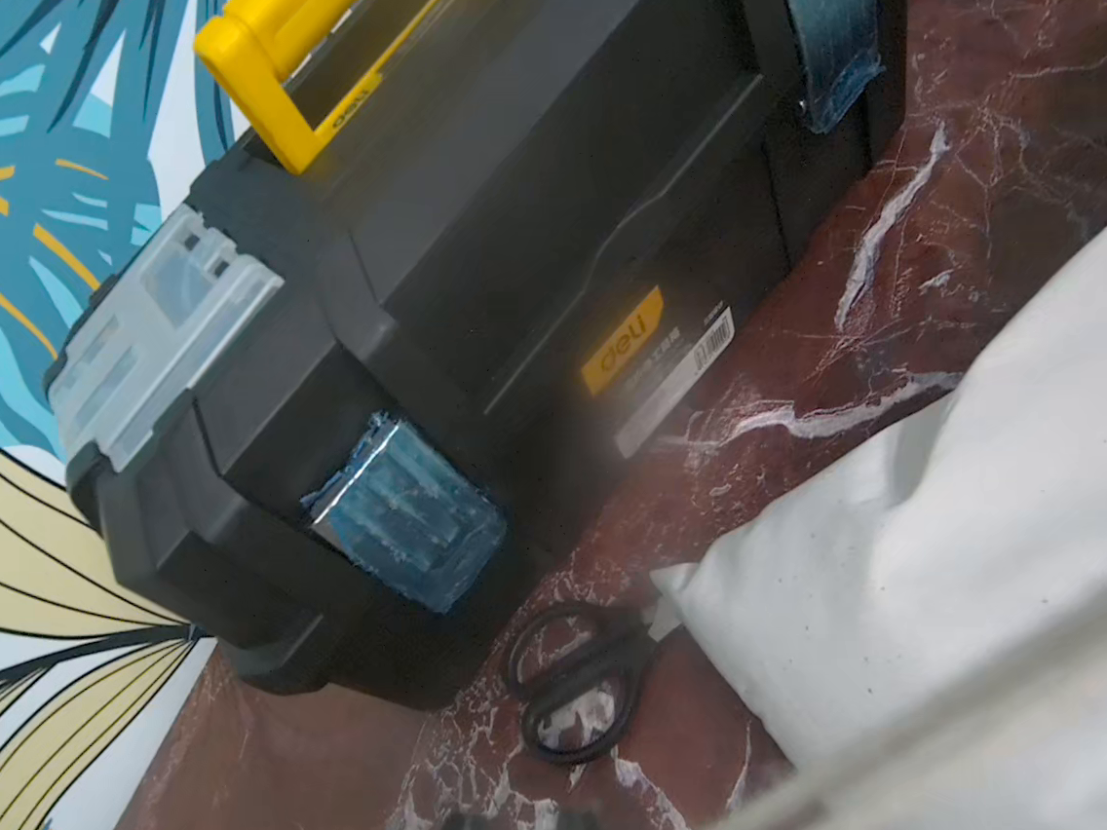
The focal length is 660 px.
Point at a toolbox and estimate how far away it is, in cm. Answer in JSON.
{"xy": [566, 94], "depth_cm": 22.1}
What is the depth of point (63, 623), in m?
0.382
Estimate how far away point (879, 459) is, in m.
0.211
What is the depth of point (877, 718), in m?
0.178
